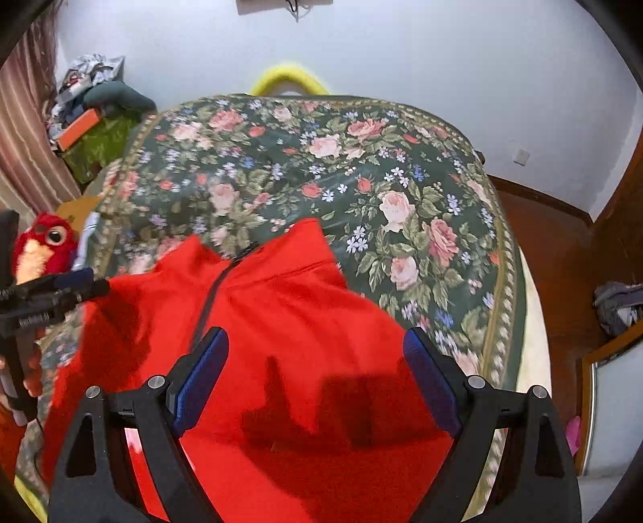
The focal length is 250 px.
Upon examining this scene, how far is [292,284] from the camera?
8.05 inches

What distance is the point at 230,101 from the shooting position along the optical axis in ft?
1.319

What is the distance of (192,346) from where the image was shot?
0.190 metres

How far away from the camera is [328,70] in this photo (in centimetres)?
84.7

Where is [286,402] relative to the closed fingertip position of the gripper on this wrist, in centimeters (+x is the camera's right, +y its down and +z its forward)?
(-2.1, 6.2, 2.9)

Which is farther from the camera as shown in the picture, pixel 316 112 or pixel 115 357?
pixel 316 112

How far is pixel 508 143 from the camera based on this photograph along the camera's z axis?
865 millimetres

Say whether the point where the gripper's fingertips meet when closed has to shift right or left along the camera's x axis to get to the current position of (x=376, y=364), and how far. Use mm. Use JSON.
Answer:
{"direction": "right", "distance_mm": 46}

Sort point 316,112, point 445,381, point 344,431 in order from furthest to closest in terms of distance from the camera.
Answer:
point 316,112, point 344,431, point 445,381

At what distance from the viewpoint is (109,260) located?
1.161 ft

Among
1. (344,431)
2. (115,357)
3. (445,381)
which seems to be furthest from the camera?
(115,357)

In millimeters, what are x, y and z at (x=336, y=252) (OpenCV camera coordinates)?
(24, -14, 259)

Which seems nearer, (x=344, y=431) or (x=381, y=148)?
(x=344, y=431)

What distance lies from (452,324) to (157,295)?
0.339 meters

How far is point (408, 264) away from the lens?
256mm

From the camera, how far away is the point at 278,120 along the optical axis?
0.397m

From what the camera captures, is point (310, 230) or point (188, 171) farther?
point (188, 171)

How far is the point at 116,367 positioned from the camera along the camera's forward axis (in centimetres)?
21.4

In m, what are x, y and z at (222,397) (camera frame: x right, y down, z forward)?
(-0.072, 0.104, 0.166)

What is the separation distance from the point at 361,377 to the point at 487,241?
0.825ft

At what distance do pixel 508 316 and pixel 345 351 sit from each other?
23.0 centimetres

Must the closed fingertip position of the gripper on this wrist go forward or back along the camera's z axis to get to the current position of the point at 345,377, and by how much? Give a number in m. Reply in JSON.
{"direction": "forward", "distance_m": 0.036}

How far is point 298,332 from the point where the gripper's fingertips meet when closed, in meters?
0.059

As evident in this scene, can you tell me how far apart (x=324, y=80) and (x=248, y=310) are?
3.691ft

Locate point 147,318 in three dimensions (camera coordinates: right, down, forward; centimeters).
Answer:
(-19.6, 6.1, 23.9)

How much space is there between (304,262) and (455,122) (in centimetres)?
119.1

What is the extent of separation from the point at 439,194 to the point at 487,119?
1057 millimetres
